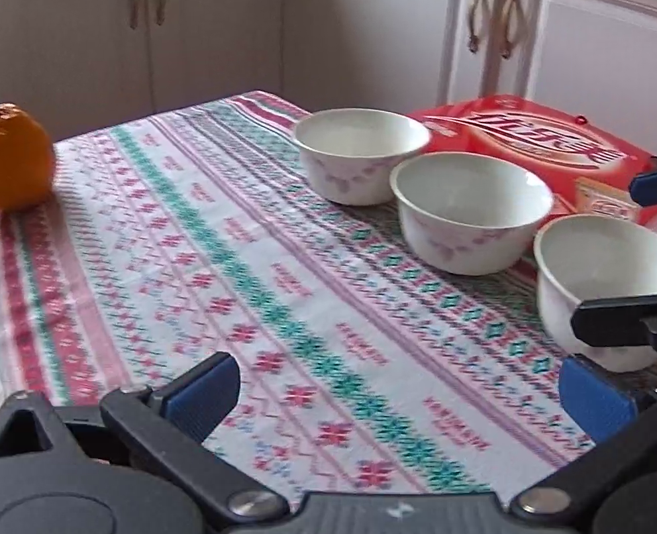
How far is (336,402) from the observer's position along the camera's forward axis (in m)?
0.243

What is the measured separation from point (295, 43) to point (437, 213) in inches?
39.76

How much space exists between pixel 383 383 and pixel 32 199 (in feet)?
1.110

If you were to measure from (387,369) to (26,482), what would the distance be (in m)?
0.216

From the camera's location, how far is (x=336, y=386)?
25.1 centimetres

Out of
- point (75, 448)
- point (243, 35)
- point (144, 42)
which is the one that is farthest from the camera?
point (243, 35)

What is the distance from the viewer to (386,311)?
0.297 metres

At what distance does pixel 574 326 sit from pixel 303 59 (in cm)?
119.0

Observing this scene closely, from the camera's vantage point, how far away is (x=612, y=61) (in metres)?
0.621

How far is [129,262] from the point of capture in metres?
0.333

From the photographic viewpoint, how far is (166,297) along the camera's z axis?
0.303 m

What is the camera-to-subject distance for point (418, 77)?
0.928 metres

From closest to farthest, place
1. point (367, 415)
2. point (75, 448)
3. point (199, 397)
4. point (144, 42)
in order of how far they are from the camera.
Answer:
point (75, 448) < point (199, 397) < point (367, 415) < point (144, 42)

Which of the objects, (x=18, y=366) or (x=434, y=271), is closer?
(x=18, y=366)

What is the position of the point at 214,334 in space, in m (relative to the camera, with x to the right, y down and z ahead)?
(-0.067, 0.039, 0.281)

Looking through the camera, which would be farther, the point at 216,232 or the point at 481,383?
the point at 216,232

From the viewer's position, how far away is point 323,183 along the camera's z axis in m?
0.373

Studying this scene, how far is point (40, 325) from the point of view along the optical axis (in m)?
0.277

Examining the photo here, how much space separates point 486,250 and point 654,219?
10.51 inches

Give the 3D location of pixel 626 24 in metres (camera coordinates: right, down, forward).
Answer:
(0.438, -0.366, 0.576)

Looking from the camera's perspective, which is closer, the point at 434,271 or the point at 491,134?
the point at 434,271

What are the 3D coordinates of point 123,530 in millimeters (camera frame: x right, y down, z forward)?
(-28, 34, 54)

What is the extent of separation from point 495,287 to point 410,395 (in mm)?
109
